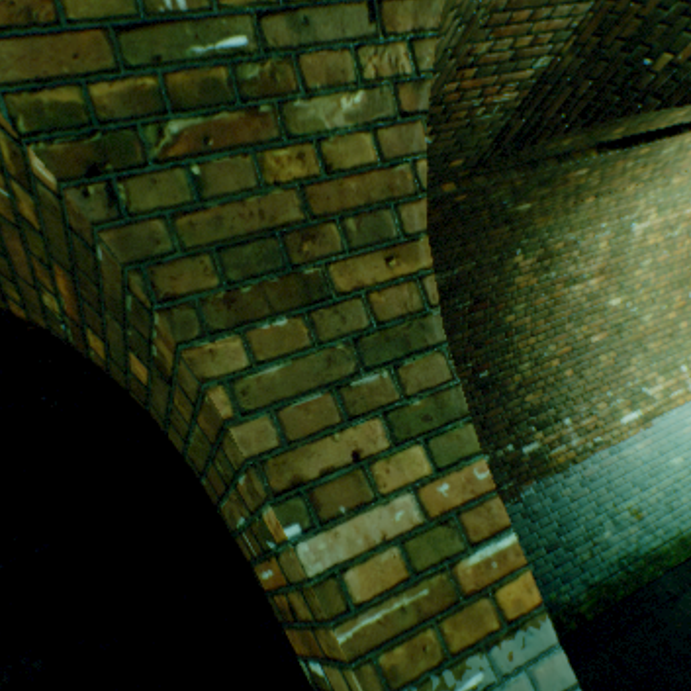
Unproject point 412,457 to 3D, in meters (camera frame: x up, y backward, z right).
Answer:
(-0.26, -1.44, 0.15)

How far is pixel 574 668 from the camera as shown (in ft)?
20.8

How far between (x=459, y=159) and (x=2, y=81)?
13.5 ft

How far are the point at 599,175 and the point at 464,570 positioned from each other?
5.76 metres

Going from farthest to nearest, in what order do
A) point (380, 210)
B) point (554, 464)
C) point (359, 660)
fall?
point (554, 464)
point (380, 210)
point (359, 660)

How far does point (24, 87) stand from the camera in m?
1.22

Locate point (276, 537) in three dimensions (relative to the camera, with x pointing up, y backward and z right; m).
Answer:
(-0.43, -1.35, -0.15)

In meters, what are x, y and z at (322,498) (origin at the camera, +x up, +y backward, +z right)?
(-0.34, -1.33, -0.05)

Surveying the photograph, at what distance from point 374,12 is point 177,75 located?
517mm

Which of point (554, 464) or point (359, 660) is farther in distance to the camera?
point (554, 464)

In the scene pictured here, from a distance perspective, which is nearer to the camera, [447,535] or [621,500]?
[447,535]

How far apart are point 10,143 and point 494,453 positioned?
6726 millimetres

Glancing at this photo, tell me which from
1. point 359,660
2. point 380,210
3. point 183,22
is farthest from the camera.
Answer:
point 380,210

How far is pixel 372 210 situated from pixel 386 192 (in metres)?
0.06

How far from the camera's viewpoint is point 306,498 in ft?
4.32

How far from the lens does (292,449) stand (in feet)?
4.39

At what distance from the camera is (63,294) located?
5.63 feet

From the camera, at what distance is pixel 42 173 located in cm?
127

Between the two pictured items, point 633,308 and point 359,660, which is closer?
point 359,660

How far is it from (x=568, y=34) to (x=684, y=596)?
20.2ft

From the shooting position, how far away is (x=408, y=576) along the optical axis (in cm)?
133

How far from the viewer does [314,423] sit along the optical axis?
137 cm

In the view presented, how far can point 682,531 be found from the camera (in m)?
7.74
